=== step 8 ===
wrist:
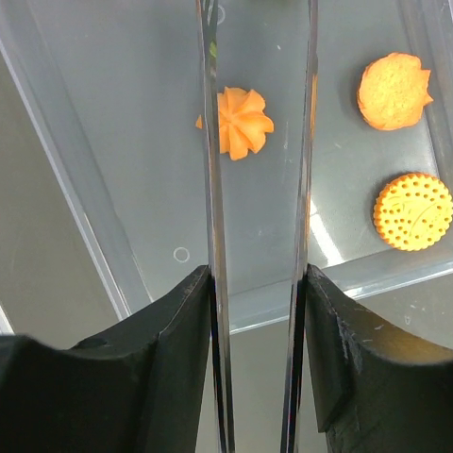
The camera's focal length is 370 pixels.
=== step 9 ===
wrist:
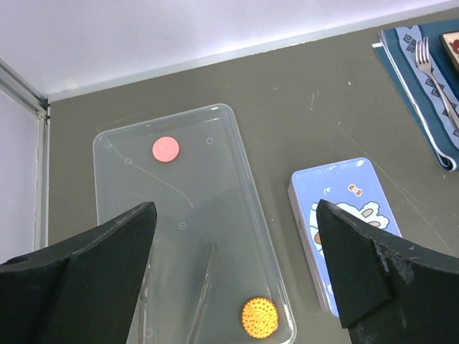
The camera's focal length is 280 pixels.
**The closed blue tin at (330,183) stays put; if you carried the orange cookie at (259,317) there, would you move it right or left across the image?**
right

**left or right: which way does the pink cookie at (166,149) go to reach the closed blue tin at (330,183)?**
right

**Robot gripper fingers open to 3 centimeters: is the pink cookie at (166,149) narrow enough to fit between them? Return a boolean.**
false

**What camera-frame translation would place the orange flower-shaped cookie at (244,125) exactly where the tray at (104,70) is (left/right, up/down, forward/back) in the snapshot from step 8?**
left 8.7 centimeters; up 3.7 centimeters; forward 1.1 centimeters

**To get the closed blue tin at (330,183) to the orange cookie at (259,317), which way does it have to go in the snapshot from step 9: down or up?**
down

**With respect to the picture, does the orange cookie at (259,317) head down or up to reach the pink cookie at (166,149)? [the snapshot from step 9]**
up

